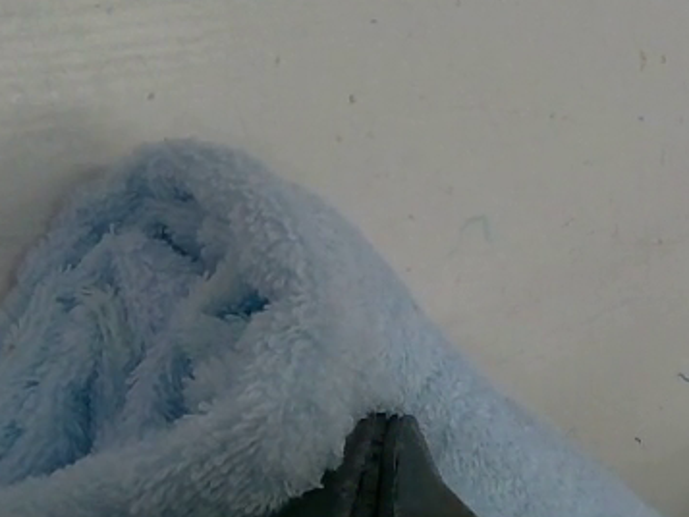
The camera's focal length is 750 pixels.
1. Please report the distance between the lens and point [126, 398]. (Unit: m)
Estimated at 0.134 m.
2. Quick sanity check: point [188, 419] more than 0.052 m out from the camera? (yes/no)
Yes.
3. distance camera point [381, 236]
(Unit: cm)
Estimated at 19.2 cm.
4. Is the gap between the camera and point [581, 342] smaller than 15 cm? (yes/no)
No.
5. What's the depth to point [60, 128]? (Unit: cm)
Roughly 14.4 cm from the viewpoint.
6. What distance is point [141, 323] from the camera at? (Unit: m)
Roughly 0.138 m.
